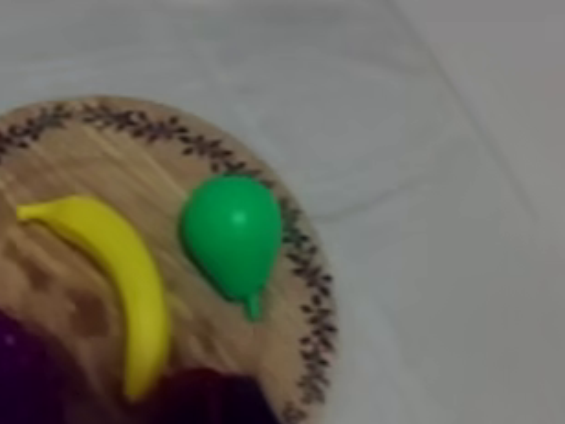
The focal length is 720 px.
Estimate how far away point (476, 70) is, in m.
0.58
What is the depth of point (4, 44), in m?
0.50
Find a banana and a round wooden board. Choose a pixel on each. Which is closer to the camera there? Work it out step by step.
Banana: pixel (77, 215), depth: about 44.2 cm
Round wooden board: pixel (125, 151), depth: about 49.1 cm
Depths: 44.2 < 49.1
Closer to the camera: banana
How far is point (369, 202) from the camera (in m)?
0.53
